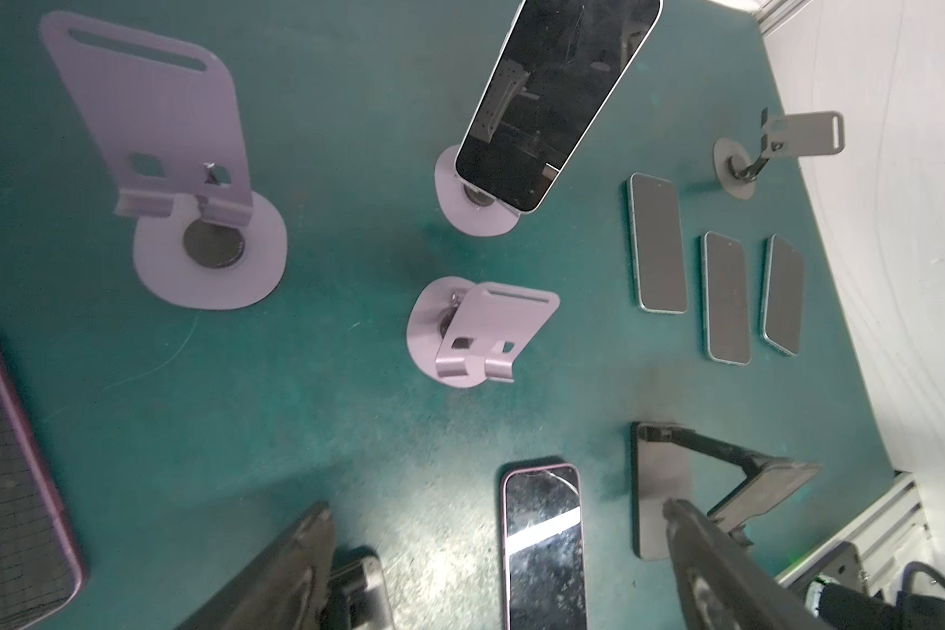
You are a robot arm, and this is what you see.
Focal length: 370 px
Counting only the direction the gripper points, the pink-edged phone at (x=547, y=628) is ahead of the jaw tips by 9.3 centimetres.
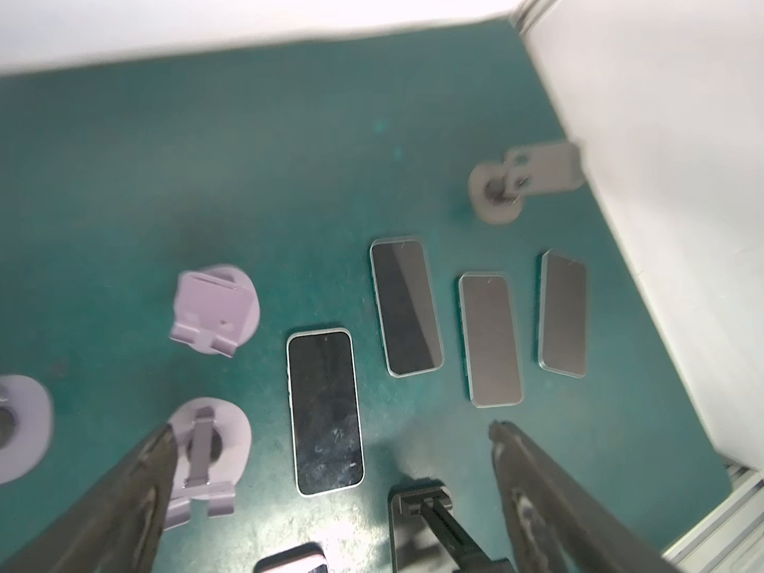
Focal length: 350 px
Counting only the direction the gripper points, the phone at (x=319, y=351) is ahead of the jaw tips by 23.7 centimetres.
